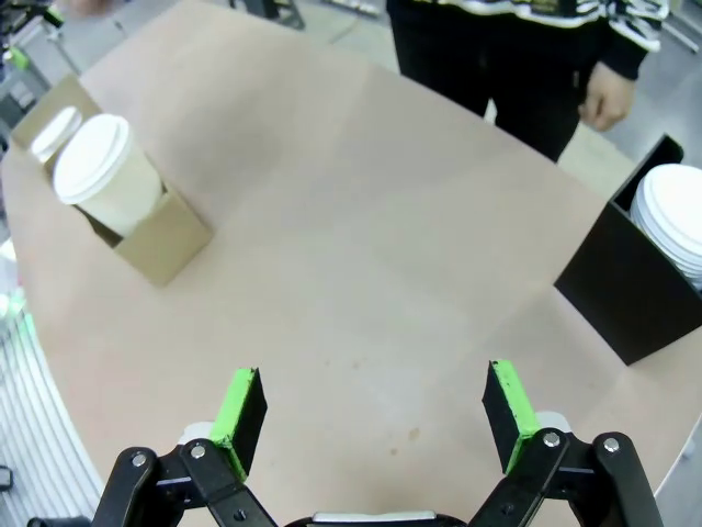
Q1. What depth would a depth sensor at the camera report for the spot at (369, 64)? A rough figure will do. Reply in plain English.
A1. It's about 51 cm away.

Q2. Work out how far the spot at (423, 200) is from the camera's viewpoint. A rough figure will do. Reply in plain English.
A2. The spot at (423, 200) sits about 41 cm away.

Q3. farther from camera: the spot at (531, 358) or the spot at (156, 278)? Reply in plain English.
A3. My answer is the spot at (156, 278).

